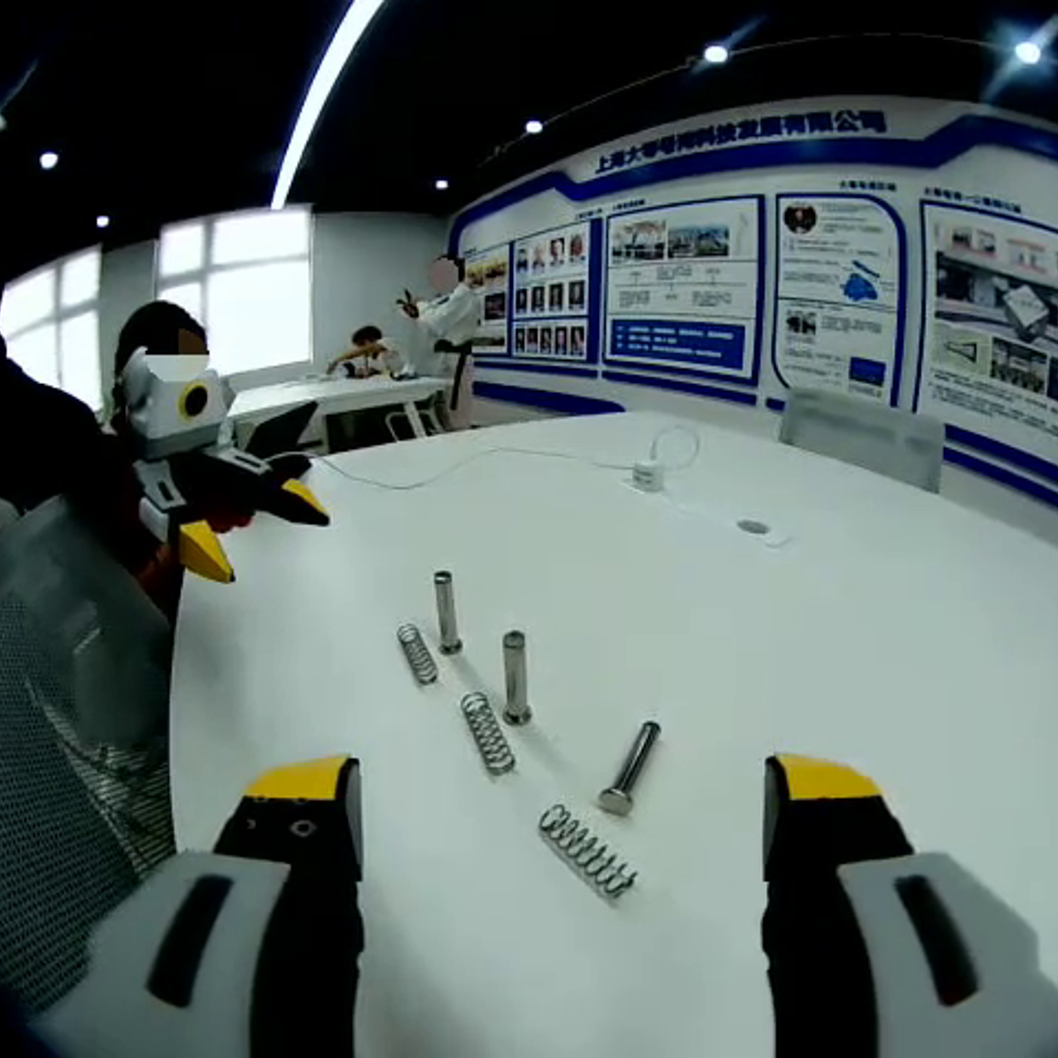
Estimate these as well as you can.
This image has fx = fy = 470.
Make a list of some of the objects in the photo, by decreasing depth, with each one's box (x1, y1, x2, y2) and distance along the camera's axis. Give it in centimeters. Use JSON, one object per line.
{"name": "gray mesh chair", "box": [780, 390, 946, 494], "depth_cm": 88.0}
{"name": "metal pin", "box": [434, 571, 463, 655], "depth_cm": 30.7}
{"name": "metal spring", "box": [397, 624, 439, 685], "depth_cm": 28.2}
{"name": "metal pin", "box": [503, 630, 531, 725], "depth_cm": 25.0}
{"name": "metal spring", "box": [461, 692, 516, 774], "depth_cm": 23.5}
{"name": "metal pin", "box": [597, 721, 661, 816], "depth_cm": 19.3}
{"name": "metal spring", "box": [538, 805, 637, 899], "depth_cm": 17.6}

